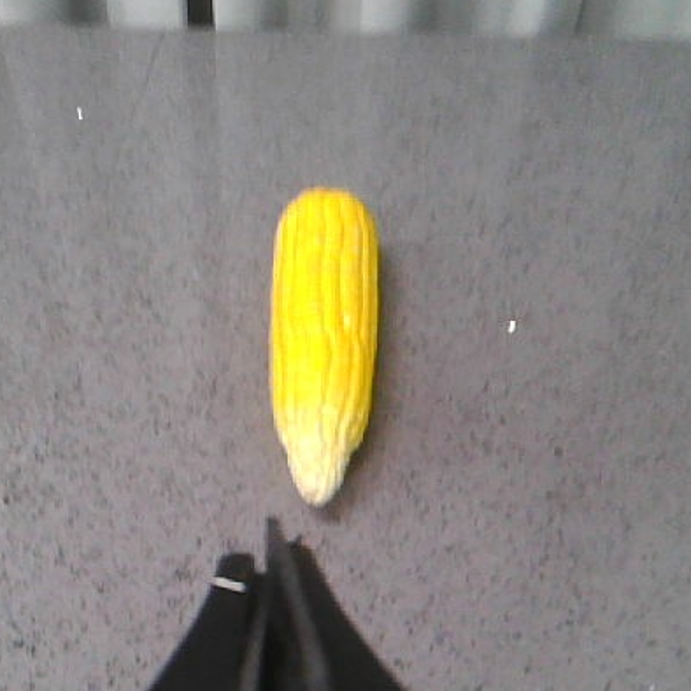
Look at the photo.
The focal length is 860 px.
approach-axis distance from the jaw tips to the corn at (323, 276) (centimetres): 28.3
required lateral move for the corn at (323, 276): right
